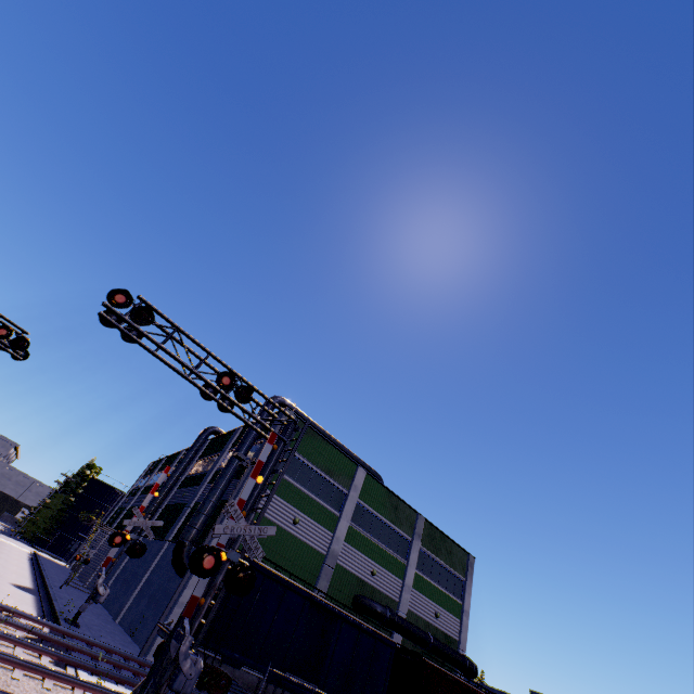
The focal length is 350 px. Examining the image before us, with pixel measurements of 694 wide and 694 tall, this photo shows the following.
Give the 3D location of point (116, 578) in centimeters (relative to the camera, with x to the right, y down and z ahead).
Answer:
(-1878, 1887, 2828)

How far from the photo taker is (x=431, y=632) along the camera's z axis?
2805 cm

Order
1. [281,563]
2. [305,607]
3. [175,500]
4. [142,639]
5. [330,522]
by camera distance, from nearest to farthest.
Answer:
[305,607]
[142,639]
[281,563]
[330,522]
[175,500]

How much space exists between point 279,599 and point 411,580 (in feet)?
52.7

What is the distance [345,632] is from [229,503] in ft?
43.9

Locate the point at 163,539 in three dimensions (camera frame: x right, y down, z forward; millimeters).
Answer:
(-13681, 14327, 25828)

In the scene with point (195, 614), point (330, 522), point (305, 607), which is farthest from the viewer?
point (330, 522)

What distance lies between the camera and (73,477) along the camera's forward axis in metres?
61.8

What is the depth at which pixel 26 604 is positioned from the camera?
16.9 meters

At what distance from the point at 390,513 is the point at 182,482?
20.3 metres

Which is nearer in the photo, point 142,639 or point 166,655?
point 166,655

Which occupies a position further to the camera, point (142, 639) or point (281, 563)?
point (281, 563)

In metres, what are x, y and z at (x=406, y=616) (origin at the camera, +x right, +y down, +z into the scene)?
(4.56, 20.79, 26.77)

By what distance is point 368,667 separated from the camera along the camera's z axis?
1828cm

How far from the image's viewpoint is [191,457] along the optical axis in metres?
34.1

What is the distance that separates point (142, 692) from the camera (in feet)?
28.6

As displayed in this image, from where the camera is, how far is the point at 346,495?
27.3 m

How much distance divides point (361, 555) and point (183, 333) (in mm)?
22586

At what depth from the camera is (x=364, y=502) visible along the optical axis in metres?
28.1

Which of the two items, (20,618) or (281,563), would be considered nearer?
(20,618)

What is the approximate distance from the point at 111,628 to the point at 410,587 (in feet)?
67.4

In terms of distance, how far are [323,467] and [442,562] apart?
15.5 m

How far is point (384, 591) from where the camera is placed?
26500 mm
